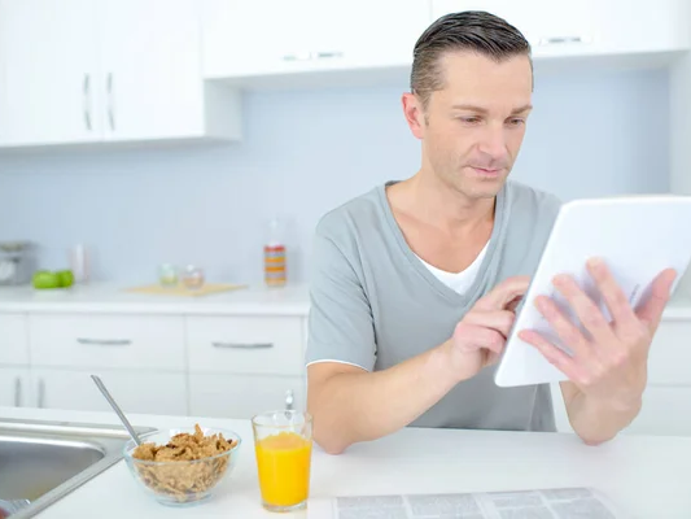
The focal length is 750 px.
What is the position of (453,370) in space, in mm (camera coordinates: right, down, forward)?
(151, 155, 1048)

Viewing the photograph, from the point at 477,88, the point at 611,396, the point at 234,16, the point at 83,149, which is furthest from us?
the point at 83,149

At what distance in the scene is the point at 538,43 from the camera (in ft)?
7.99

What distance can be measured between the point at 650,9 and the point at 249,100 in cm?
153

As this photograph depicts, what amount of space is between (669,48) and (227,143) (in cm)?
170

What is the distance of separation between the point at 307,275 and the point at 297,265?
0.06 m

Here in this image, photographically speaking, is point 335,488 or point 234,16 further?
point 234,16

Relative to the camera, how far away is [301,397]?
2.51 meters

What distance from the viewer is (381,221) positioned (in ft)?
4.80

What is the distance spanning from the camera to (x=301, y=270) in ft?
10.0

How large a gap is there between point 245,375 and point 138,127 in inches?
40.3

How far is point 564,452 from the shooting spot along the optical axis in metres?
1.12

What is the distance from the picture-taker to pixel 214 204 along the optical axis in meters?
3.14

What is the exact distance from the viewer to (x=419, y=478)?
1.03 metres

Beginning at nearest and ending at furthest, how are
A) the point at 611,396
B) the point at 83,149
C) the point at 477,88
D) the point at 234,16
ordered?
the point at 611,396, the point at 477,88, the point at 234,16, the point at 83,149

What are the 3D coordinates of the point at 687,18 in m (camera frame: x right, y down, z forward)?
(1.08, -0.76, 2.35)

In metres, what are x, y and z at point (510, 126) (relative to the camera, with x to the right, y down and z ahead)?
(0.28, -0.22, 1.26)

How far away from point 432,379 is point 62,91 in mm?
2329

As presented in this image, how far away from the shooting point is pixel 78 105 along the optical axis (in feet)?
9.44

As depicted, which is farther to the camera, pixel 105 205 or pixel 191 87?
pixel 105 205

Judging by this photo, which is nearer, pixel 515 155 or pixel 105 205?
pixel 515 155

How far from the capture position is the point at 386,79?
2865mm

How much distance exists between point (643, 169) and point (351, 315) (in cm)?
181
